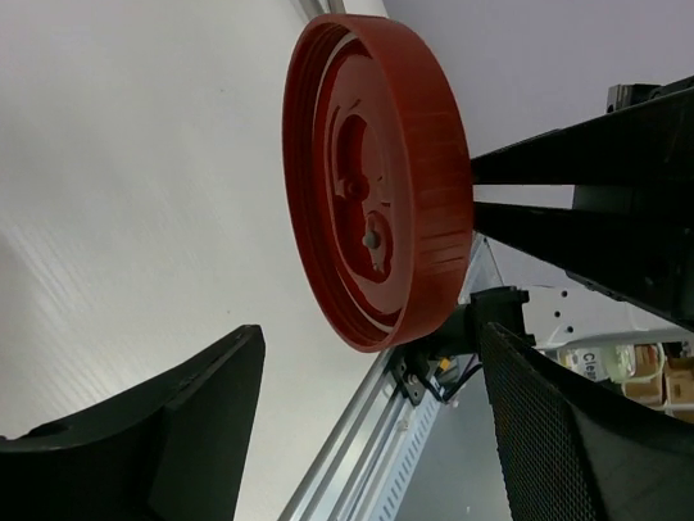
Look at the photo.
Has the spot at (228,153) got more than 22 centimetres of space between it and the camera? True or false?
True.
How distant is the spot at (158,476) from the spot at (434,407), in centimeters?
58.4
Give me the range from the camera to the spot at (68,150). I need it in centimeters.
30.5
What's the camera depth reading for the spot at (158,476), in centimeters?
8.0
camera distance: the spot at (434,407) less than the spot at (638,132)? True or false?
False.
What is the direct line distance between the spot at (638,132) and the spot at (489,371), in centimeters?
7.3
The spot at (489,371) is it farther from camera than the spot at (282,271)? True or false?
False.
